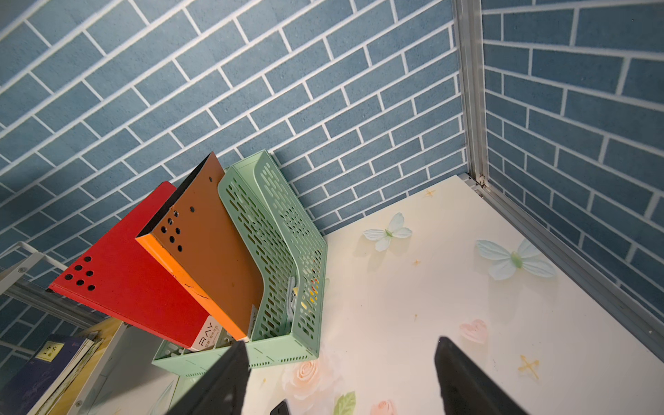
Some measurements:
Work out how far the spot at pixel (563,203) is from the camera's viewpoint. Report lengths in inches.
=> roughly 15 inches
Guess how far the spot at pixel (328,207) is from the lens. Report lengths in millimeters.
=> roughly 617 millimeters
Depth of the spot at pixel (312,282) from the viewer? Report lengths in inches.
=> roughly 19 inches
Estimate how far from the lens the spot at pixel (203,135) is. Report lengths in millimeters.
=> roughly 474 millimeters
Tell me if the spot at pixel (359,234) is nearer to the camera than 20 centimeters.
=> no
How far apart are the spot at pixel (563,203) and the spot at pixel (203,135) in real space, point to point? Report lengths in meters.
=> roughly 0.67 meters
